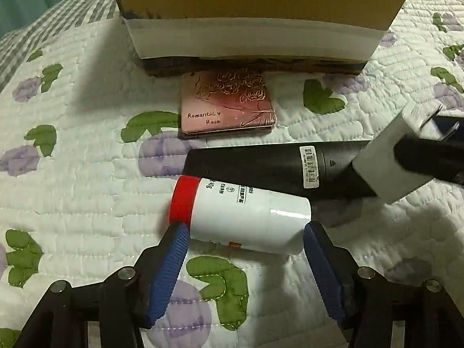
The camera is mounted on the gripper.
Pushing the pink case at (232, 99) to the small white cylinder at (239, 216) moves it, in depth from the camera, closer
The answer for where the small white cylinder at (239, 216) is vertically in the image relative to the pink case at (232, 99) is down.
